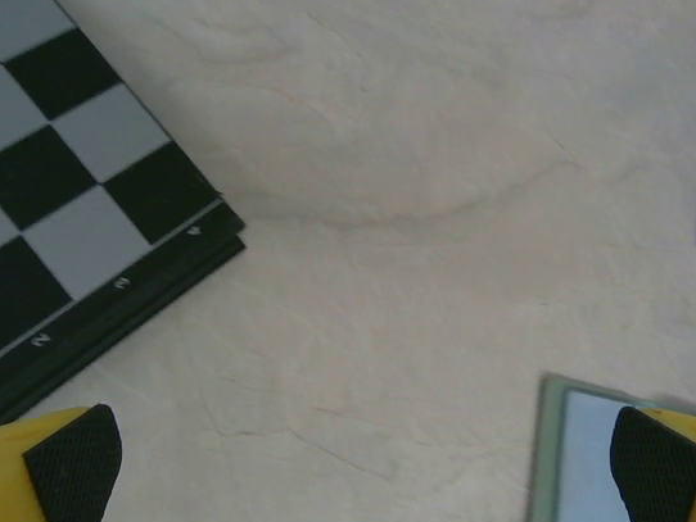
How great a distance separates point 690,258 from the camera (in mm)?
343

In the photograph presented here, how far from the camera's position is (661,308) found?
12.93 inches

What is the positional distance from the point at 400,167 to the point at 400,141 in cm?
1.8

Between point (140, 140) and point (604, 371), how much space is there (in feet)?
0.978

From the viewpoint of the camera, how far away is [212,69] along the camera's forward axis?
0.310 m

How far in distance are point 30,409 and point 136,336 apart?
0.058 metres

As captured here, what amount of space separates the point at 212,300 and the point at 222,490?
0.316ft

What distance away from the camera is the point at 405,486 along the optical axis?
0.272 m

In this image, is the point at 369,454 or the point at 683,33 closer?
the point at 369,454

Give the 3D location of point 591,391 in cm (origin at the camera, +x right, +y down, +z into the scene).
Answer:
(14.9, 8.0, 30.5)

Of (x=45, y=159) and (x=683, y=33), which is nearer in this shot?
(x=45, y=159)

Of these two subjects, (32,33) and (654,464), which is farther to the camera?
(32,33)

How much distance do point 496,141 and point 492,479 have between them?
21.0 cm

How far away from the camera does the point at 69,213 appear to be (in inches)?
9.26

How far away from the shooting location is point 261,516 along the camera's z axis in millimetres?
256

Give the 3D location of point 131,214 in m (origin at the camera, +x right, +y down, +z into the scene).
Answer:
(-0.102, -0.022, 0.240)

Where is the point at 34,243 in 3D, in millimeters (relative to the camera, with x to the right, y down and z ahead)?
(-142, -8, 229)

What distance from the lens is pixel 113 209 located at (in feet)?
0.785

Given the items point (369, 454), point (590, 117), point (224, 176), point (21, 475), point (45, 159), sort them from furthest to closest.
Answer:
point (590, 117), point (224, 176), point (369, 454), point (45, 159), point (21, 475)

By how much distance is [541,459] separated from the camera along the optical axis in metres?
0.285

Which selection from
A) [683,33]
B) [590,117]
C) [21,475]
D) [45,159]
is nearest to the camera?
[21,475]

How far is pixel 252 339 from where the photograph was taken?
10.87 inches

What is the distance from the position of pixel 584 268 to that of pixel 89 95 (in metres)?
0.307
